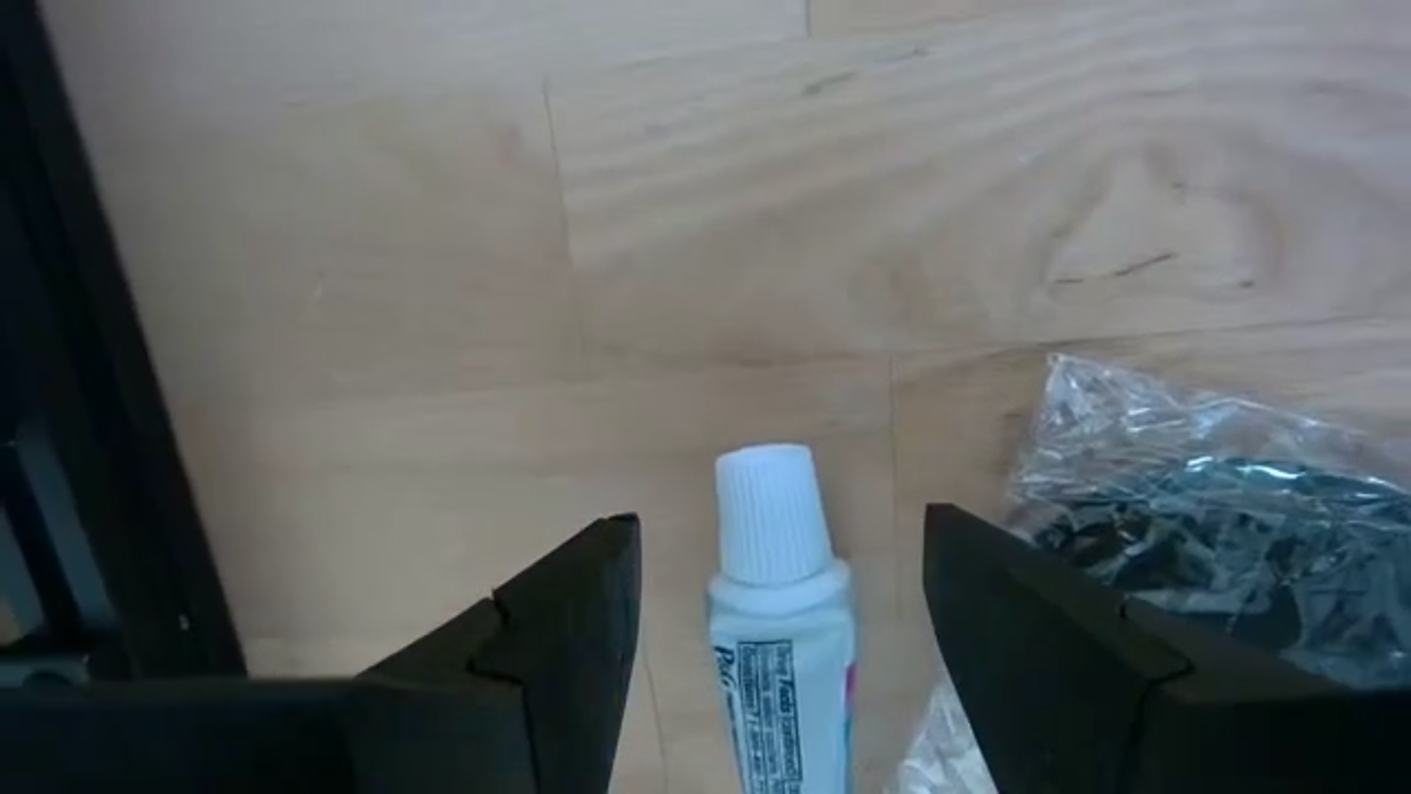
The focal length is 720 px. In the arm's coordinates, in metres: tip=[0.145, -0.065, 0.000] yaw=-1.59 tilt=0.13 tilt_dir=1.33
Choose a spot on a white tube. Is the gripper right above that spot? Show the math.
White tube: at (777, 629)
Spot straight below the gripper: (777, 528)
Offset right in the picture ≈ 0.001 m
Offset up in the picture ≈ -0.009 m
Picture right, in the arm's axes = (cos(yaw), sin(yaw)) = (cos(-1.59), sin(-1.59)) = (-0.019, -1.000)
Picture up, in the arm's axes = (-sin(yaw), cos(yaw)) = (1.000, -0.019)
Move = offset right × picture right + offset up × picture up = 0.001 × (-0.019, -1.000) + (-0.009) × (1.000, -0.019) = (-0.009, -0.001) m
Goal = tip + move = (0.145, -0.065) + (-0.009, -0.001) = (0.136, -0.066) m
Distance to move = √((-0.009)² + (-0.001)²) = 0.009 m
Lined up (within 0.02 m)? 0.009 < 0.02, so yes
